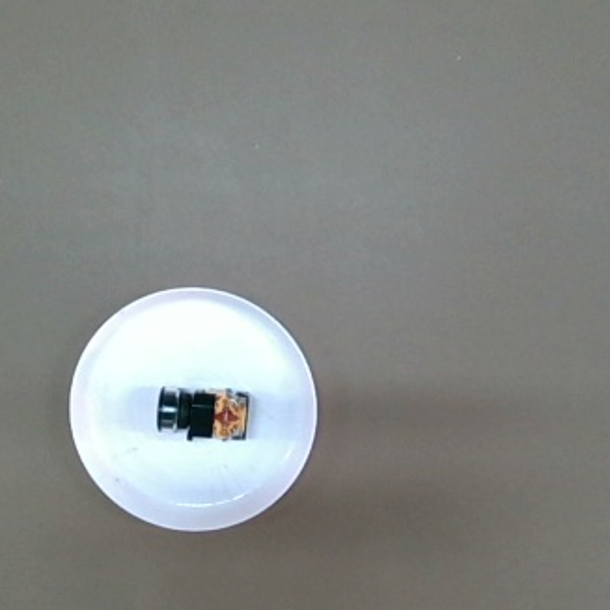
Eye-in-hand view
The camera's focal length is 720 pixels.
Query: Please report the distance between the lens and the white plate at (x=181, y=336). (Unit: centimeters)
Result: 54.7 centimetres.
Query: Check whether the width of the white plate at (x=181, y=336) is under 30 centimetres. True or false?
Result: True.
